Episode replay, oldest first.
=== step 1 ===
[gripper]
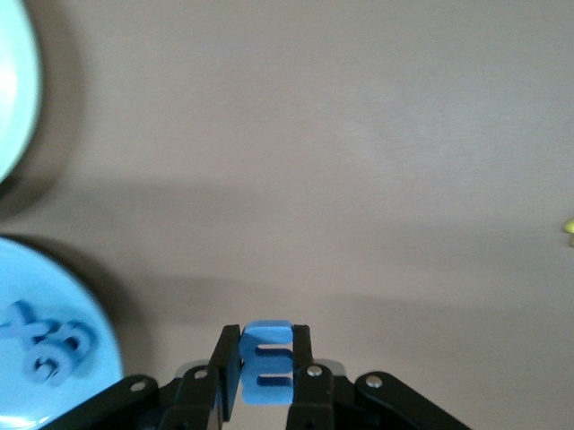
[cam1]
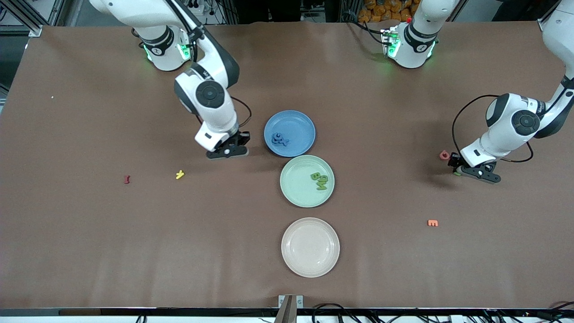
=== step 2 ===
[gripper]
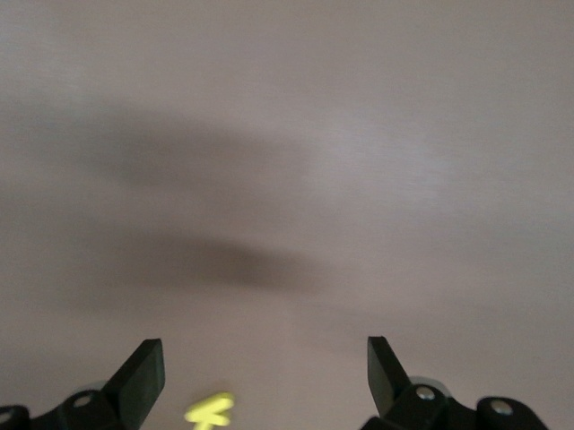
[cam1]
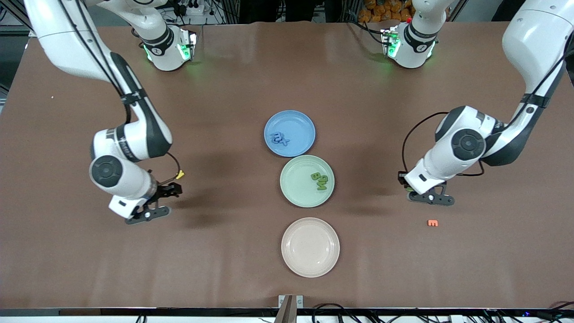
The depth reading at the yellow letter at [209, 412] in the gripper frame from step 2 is 254 mm.
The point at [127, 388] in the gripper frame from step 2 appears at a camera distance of 116 mm.
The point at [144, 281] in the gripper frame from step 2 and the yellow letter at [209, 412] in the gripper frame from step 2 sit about 109 mm from each other.
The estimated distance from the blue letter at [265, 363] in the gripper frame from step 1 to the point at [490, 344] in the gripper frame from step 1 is 219 mm.
